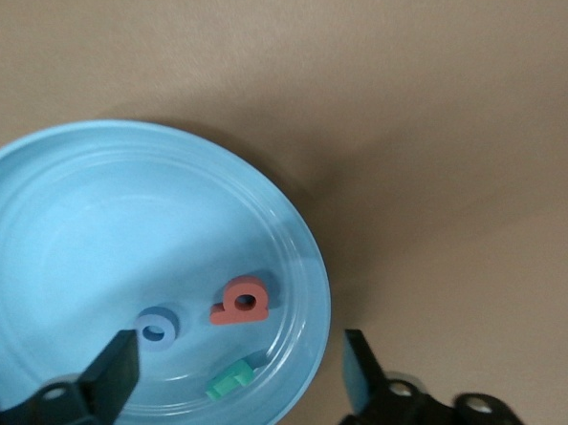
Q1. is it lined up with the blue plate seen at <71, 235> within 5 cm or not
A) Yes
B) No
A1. B) No

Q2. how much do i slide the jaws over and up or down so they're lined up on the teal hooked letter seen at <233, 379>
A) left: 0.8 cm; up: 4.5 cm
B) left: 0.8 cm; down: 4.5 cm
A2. B) left: 0.8 cm; down: 4.5 cm

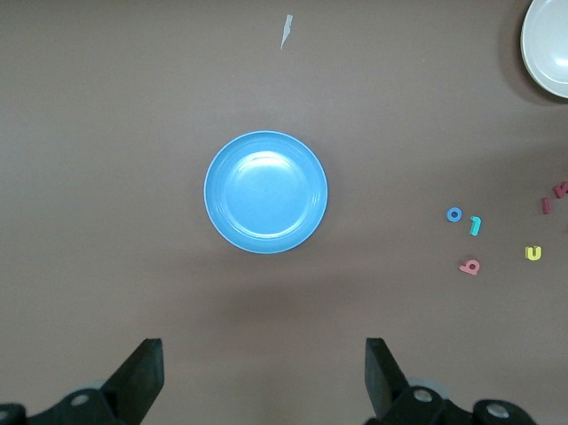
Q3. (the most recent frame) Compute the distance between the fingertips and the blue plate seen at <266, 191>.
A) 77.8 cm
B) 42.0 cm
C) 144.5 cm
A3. B) 42.0 cm

